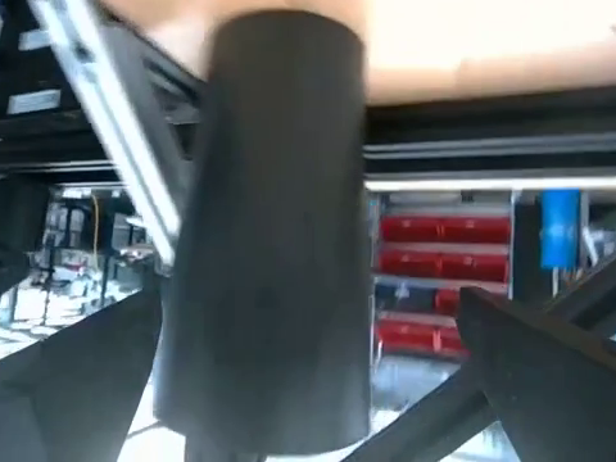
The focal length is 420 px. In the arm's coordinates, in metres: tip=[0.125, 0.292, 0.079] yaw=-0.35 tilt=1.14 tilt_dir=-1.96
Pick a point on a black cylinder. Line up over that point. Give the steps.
Black cylinder: at (265, 231)
Going straight down, the gripper lands: above the image
Error right in the image: about -0.015 m
Error up in the image: about -0.013 m
Image right, in the arm's axes = (cos(yaw), sin(yaw)) = (cos(-0.35), sin(-0.35)) = (0.939, -0.343)
Image up, in the arm's axes = (-sin(yaw), cos(yaw)) = (0.343, 0.939)
Move = error right * image right + error up * image up = -0.015 * (0.939, -0.343) + (-0.013) * (0.343, 0.939) = (-0.019, -0.007) m
Target = tip + move = (0.125, 0.292) + (-0.019, -0.007) = (0.106, 0.285) m
Distance to move = sqrt((-0.019)^2 + (-0.007)^2) = 0.02025 m
Lined up to begin with (within 0.02 m)? 0.02025 >= 0.02, so no
